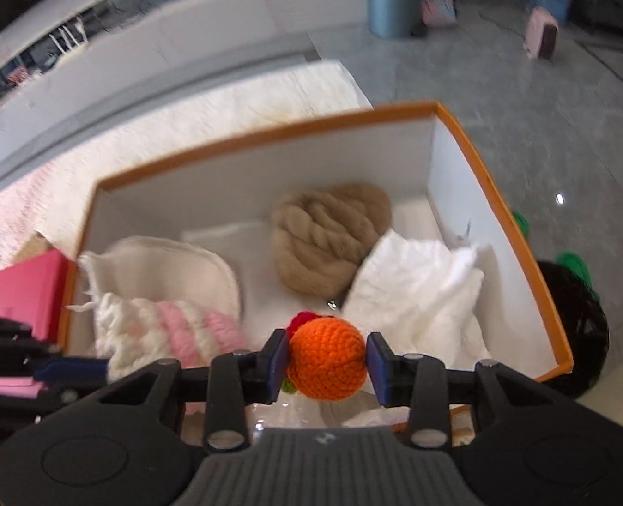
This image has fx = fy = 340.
Q: Where along the depth axis is pixel 201,116, counting from the camera, in centimeters? Number only.
A: 45.9
Q: What's the range from the camera to pixel 401,280, in centimeters? Number only.
A: 23.4
Q: quick q: pixel 130,138 under 30 centimeters from the cam? Write 1 for yes and 0 for no.
A: 0
Q: Estimate how far from the lens pixel 259,84 is. [centimeters] Number only.
A: 48.1
